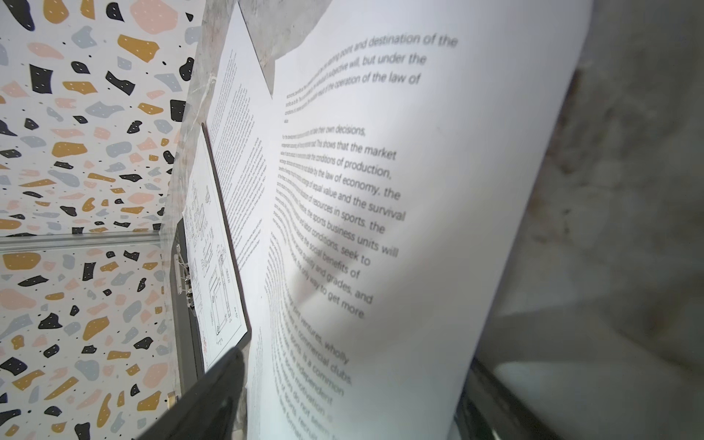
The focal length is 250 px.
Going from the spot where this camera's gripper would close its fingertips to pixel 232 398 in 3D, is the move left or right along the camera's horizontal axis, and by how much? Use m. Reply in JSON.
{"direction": "left", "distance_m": 0.038}

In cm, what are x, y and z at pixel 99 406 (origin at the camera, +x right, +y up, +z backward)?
(-64.6, -45.9, -63.9)

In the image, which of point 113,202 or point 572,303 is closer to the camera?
point 572,303

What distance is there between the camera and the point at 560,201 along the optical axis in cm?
7.2

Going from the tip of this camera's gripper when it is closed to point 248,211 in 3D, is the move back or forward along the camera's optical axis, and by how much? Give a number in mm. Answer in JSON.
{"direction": "forward", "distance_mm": 153}

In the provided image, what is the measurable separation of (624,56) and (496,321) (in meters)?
0.078

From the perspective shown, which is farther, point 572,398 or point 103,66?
point 103,66

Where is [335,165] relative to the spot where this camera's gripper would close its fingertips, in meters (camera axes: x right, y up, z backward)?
(-0.005, 0.075, -0.032)

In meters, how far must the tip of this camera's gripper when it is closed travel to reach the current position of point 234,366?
0.039

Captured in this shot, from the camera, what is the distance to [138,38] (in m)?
0.411

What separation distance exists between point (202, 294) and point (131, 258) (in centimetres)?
65.2

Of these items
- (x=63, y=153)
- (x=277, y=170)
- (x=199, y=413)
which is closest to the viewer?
(x=199, y=413)

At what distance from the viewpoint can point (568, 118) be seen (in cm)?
7.1

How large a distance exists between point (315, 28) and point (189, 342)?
1.659ft

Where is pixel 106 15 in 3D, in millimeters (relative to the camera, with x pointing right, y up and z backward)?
(-367, 290, -375)

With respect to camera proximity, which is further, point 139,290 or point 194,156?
point 139,290

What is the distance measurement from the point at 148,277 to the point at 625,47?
1078 millimetres

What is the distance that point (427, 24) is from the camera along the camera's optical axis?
89 millimetres

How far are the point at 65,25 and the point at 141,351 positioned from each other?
30.02 inches

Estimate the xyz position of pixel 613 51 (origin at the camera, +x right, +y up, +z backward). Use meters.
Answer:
(0.070, 0.041, -0.064)

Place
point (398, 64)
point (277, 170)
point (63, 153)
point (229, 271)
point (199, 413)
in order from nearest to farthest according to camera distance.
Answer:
point (199, 413) < point (398, 64) < point (277, 170) < point (229, 271) < point (63, 153)

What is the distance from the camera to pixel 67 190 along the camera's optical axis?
0.609 metres

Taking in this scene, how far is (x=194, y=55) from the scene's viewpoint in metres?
0.457

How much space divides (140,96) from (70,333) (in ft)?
2.127

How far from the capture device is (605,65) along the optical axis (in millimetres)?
65

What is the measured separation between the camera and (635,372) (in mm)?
62

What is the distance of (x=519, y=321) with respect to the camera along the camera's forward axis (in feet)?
0.264
